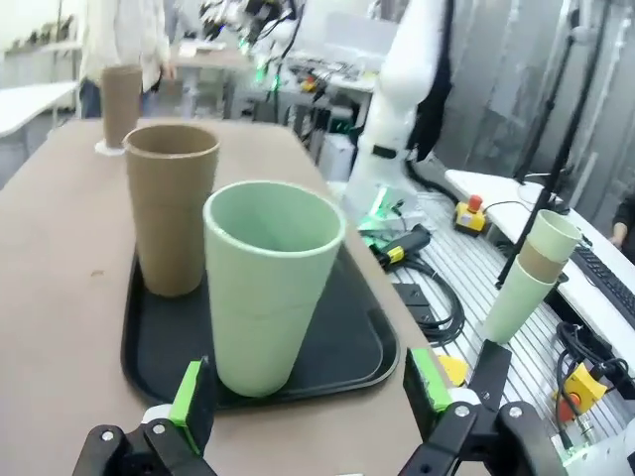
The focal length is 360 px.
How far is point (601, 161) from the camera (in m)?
1.816
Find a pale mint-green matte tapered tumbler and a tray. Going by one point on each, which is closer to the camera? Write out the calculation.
Pale mint-green matte tapered tumbler: pixel (274, 235), depth ~ 26.1 cm
Tray: pixel (349, 352), depth ~ 33.4 cm
Comparison: 26.1 < 33.4
Answer: pale mint-green matte tapered tumbler
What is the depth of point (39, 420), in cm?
20.3
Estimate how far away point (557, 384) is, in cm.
51.8
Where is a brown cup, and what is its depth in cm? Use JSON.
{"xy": [171, 158], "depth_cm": 25.1}
